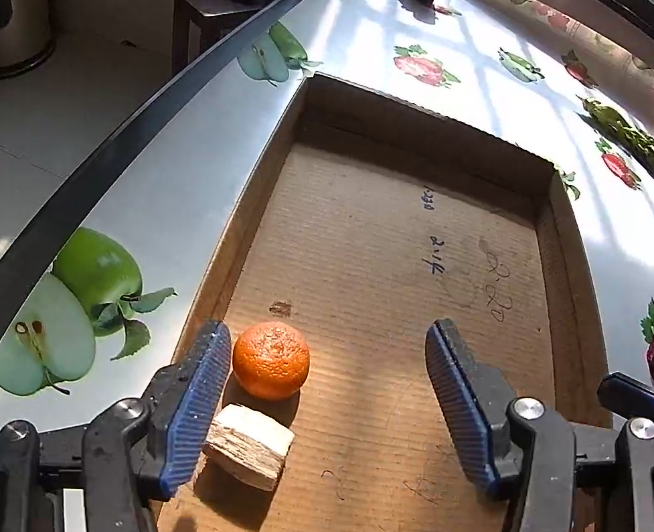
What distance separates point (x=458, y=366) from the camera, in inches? ~4.0 inches
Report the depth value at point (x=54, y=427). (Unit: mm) ~138 millimetres
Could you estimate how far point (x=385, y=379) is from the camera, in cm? ~19.3 centimetres
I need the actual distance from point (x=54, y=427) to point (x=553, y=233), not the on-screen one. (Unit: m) ~0.318 metres
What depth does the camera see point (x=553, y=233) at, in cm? ~26.4 centimetres
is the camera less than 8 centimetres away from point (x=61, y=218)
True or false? false
